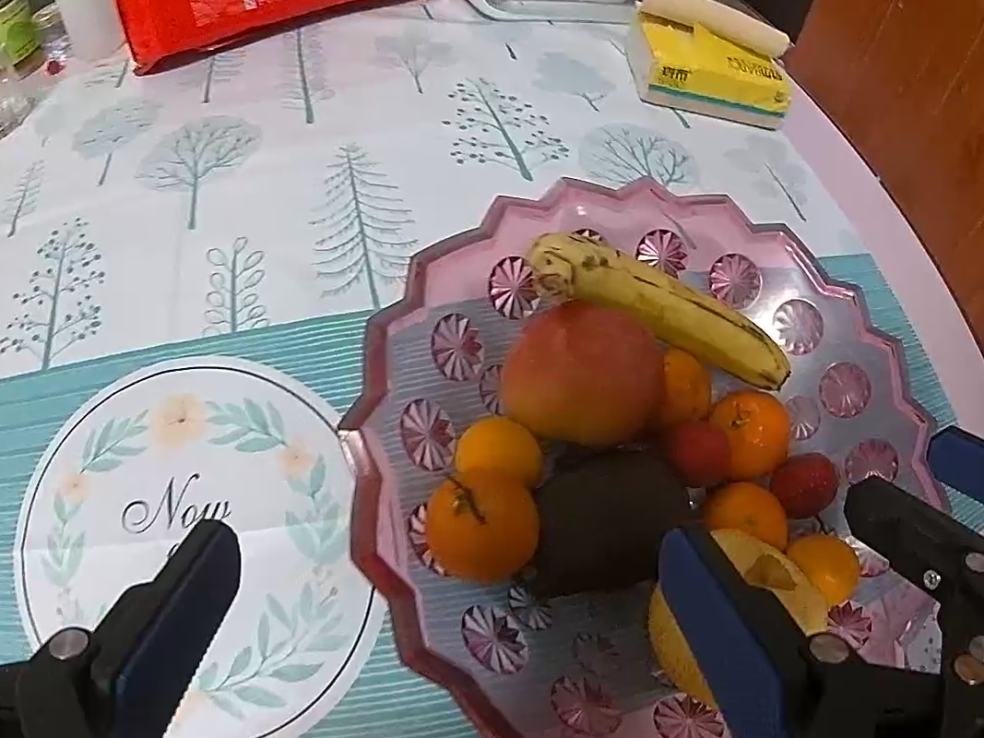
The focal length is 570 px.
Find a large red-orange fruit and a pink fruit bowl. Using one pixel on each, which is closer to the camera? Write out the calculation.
Large red-orange fruit: pixel (582, 371), depth ≈ 21.1 cm
Pink fruit bowl: pixel (562, 684), depth ≈ 18.0 cm
Depths: 18.0 < 21.1
Answer: pink fruit bowl
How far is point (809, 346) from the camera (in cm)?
25.2
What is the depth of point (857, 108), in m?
1.437
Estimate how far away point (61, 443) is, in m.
0.259
